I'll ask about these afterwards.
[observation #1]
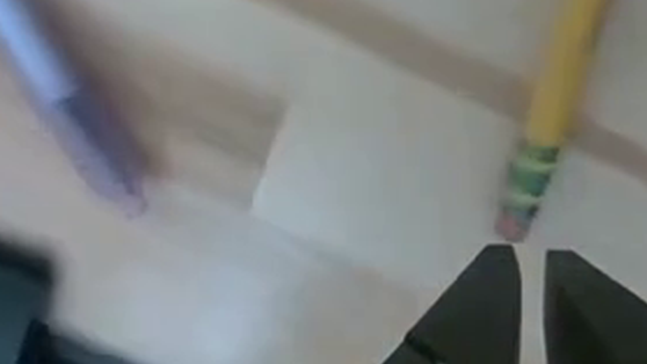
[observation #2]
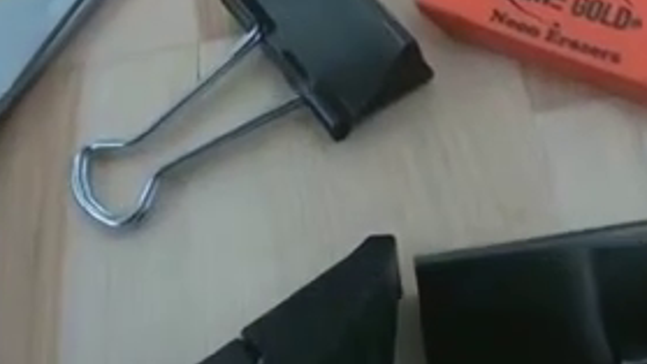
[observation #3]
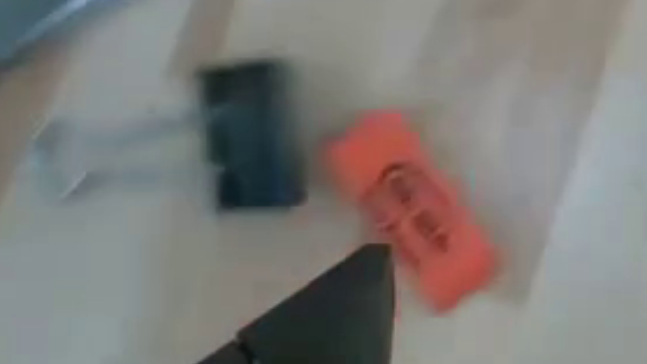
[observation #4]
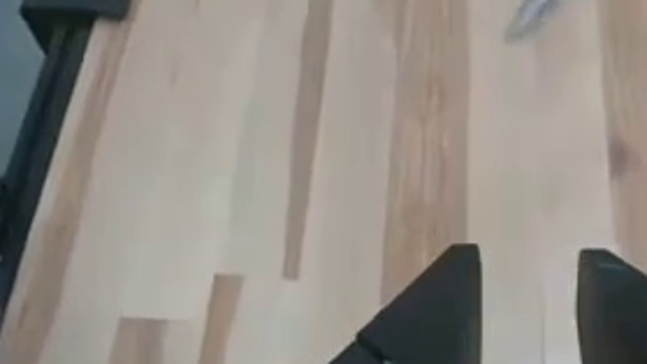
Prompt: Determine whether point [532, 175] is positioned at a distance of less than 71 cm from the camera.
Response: Yes

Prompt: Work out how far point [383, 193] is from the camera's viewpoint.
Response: 43.2 cm

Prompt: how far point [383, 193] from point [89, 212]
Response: 15.8 cm

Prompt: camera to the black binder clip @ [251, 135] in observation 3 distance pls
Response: 16.5 cm

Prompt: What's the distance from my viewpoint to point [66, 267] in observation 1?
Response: 18.2 cm

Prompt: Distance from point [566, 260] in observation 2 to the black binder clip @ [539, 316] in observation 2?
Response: 0.8 cm

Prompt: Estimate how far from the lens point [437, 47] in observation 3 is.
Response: 17.7 cm

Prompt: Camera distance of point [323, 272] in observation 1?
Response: 16.3 cm

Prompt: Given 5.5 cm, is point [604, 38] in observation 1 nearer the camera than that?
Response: No

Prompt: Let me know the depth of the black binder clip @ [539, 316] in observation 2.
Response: 9.0 cm

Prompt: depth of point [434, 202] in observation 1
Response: 14.6 cm

